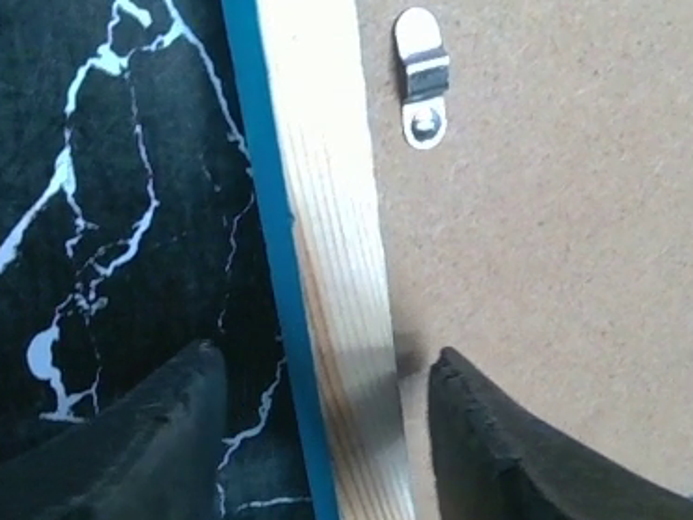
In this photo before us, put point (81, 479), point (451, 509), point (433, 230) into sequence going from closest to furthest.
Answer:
point (81, 479)
point (451, 509)
point (433, 230)

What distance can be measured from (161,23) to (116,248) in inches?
1.49

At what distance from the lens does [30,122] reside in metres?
0.123

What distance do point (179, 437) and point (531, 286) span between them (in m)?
0.082

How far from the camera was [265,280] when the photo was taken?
5.83 inches

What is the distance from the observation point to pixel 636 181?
0.539ft

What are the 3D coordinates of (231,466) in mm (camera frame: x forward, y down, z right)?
(161, 41, -23)

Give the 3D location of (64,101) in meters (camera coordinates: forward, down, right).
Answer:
(0.123, -0.024, -0.044)

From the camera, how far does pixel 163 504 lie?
105 millimetres

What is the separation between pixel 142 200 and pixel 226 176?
0.58 inches

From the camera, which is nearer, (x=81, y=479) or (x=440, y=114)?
(x=81, y=479)

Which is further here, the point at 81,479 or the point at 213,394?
the point at 213,394

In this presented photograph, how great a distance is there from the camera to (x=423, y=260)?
15.2cm

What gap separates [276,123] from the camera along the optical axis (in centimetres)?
12.6

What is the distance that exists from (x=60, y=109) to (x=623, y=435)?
0.481ft

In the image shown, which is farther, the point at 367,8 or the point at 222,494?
the point at 222,494

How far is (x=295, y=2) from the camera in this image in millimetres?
120

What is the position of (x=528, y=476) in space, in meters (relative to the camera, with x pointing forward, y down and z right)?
(0.086, 0.023, 0.019)

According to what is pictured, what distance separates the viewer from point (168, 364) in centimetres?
13.0

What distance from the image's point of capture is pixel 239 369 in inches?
6.03

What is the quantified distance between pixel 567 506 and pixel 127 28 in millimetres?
93

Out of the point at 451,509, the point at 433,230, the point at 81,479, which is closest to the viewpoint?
the point at 81,479

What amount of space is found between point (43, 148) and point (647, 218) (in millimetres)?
119
